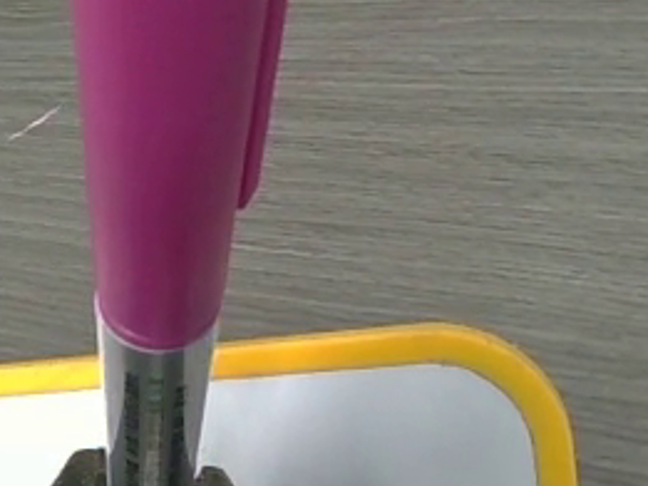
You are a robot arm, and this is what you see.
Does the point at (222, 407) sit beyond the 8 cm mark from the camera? yes
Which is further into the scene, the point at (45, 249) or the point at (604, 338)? the point at (45, 249)
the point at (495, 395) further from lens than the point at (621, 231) no
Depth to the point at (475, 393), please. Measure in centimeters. 15.8 cm
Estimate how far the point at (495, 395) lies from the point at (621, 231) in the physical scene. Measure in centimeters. 16.8 cm
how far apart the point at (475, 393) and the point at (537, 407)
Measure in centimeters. 1.0 cm
